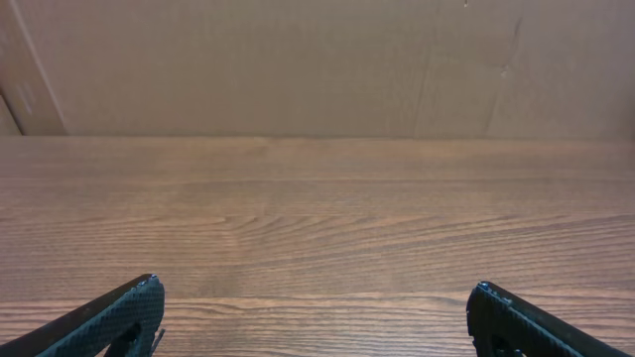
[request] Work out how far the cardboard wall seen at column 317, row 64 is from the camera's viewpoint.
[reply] 54.9 centimetres.
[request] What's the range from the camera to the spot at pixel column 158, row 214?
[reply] 39.6 centimetres.
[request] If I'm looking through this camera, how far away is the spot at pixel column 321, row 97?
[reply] 57.9 centimetres.
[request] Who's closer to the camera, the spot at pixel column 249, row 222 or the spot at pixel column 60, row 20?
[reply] The spot at pixel column 249, row 222.
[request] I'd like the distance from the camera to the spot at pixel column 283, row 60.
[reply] 54.2 centimetres.
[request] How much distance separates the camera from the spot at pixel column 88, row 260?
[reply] 32.6 centimetres.
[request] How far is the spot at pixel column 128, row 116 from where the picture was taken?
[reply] 58.1 centimetres.
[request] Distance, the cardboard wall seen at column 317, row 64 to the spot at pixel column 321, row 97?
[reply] 5.8 centimetres.
